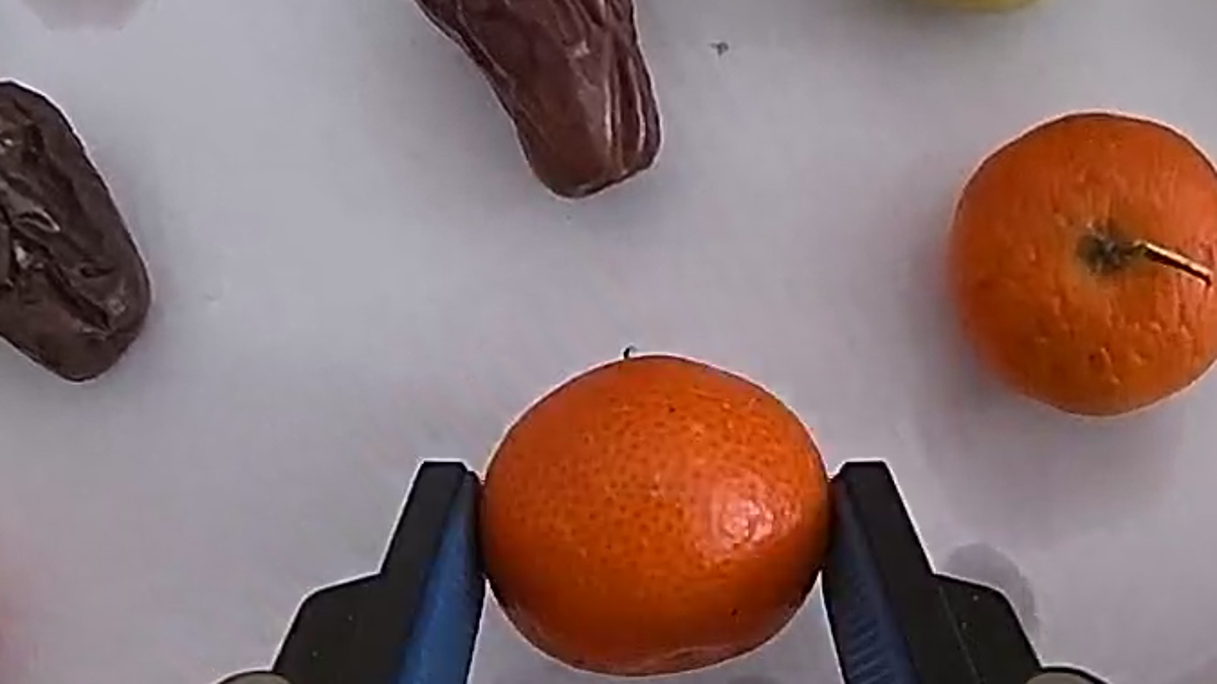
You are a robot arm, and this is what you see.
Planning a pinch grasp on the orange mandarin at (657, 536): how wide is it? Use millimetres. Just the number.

36

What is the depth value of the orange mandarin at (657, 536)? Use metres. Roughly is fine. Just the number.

0.10

